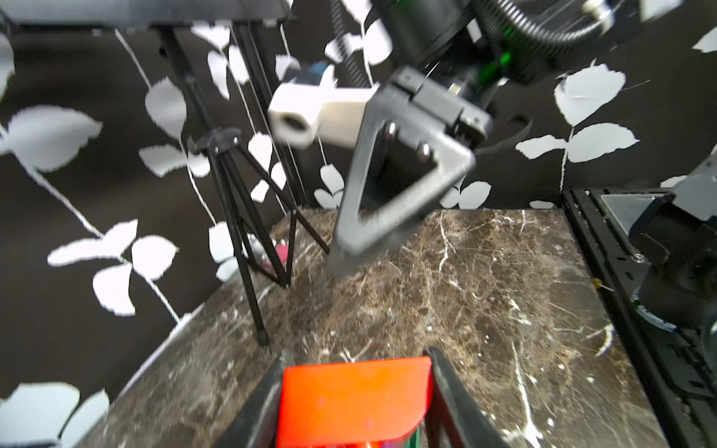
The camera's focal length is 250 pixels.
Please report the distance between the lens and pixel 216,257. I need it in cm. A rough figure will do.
61 cm.
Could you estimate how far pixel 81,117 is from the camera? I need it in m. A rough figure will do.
0.39 m.
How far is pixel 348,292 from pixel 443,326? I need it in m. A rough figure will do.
0.18 m.
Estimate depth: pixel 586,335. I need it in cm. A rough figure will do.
33 cm.
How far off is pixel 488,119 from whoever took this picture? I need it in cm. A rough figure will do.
14 cm.
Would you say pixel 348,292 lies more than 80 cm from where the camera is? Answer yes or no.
No.
